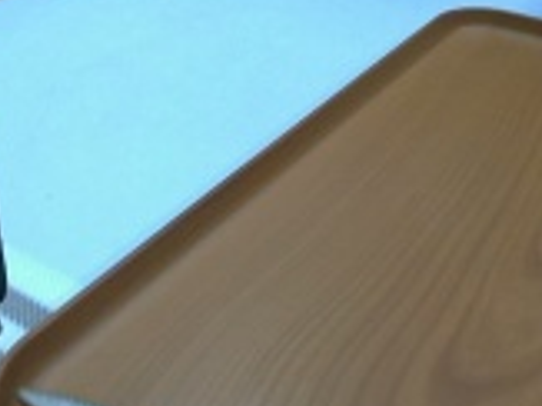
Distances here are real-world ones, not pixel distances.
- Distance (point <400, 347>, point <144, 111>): 19.8 cm
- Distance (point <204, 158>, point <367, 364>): 14.2 cm
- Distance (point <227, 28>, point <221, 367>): 28.0 cm
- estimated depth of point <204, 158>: 33.7 cm
